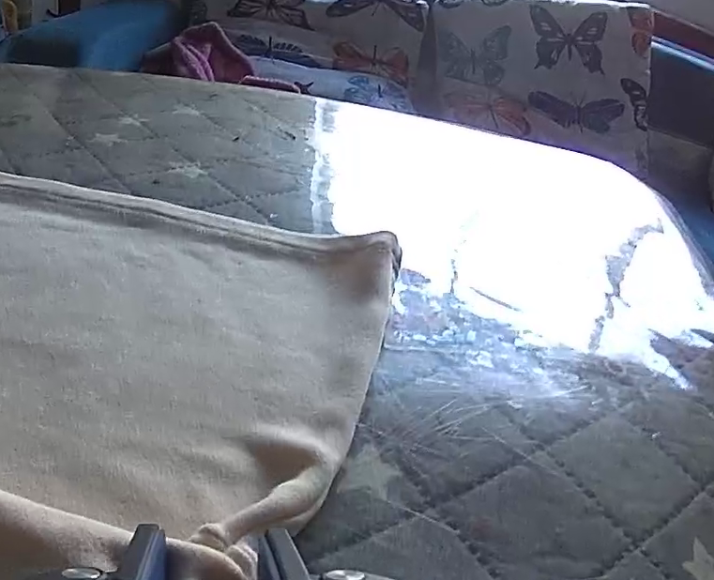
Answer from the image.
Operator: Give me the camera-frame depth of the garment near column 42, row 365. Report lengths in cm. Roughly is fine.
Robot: 23 cm
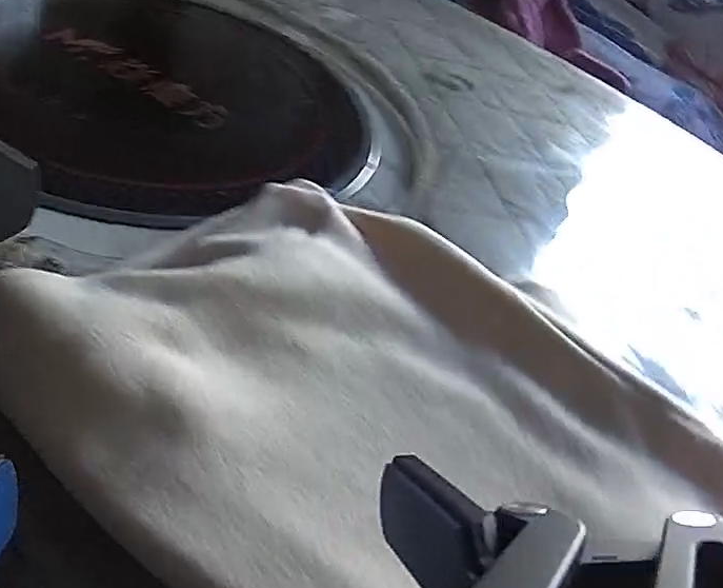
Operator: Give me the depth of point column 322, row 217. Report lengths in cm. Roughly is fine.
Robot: 27 cm
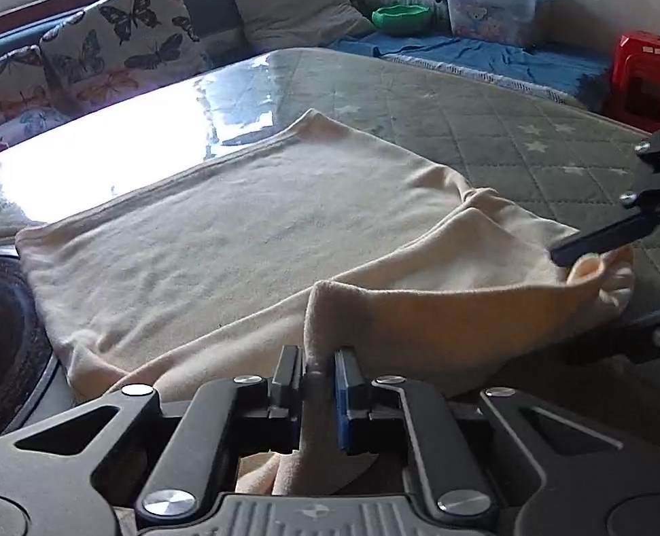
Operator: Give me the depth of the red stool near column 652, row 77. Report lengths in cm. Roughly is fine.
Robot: 146 cm
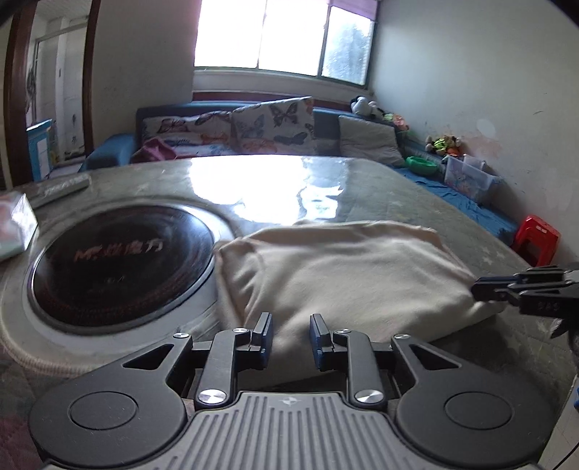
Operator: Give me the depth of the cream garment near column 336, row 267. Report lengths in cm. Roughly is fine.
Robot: 24 cm
